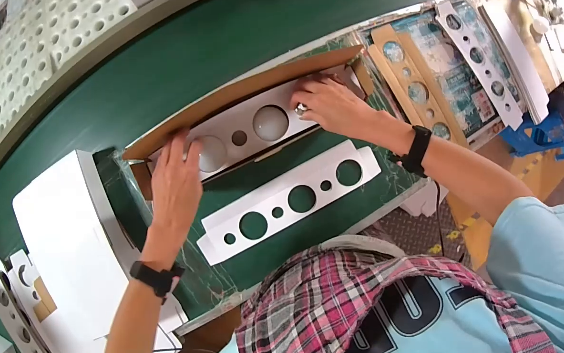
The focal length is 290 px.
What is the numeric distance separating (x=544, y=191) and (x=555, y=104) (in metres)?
0.966

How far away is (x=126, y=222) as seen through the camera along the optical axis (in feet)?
1.856

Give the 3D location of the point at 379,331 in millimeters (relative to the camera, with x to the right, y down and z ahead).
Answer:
(70, 119, 192)

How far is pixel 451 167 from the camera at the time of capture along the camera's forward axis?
12.60 inches

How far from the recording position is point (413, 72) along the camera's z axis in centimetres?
61.5

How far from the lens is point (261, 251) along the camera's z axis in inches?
23.84

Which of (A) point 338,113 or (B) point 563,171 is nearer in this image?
(A) point 338,113

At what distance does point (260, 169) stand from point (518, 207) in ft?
1.550

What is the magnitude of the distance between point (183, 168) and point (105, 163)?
13.27 inches

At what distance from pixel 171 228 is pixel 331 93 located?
0.932 ft

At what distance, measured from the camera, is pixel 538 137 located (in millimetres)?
1245

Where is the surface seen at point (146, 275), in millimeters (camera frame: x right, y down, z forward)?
(-170, 117, 319)

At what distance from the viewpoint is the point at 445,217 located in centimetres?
138.5

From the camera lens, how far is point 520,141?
46.97 inches

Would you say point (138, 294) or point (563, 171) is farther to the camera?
point (563, 171)

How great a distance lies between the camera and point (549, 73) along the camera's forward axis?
0.657 meters

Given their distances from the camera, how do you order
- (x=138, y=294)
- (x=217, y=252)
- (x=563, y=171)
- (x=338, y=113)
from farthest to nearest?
(x=563, y=171) > (x=217, y=252) > (x=338, y=113) > (x=138, y=294)

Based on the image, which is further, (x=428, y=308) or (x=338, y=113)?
(x=338, y=113)

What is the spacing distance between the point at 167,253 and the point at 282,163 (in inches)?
12.36

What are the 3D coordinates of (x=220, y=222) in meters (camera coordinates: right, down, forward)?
(-0.129, 0.092, 0.592)

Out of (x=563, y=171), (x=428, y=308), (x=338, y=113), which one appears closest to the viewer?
(x=428, y=308)

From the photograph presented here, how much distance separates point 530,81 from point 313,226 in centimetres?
79.6

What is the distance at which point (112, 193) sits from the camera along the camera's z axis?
1.855 ft
